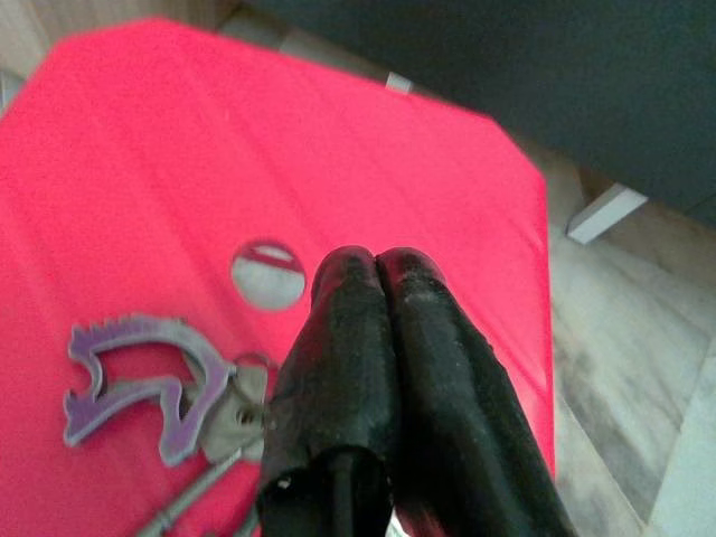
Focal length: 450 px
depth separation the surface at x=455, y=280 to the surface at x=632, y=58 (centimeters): 25.8
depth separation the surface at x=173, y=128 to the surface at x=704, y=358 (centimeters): 58.0
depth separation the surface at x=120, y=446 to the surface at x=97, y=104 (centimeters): 6.4
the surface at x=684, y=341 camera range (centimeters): 79.6
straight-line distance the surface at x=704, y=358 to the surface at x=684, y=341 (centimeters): 4.2
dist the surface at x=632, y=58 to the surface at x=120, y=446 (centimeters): 55.1
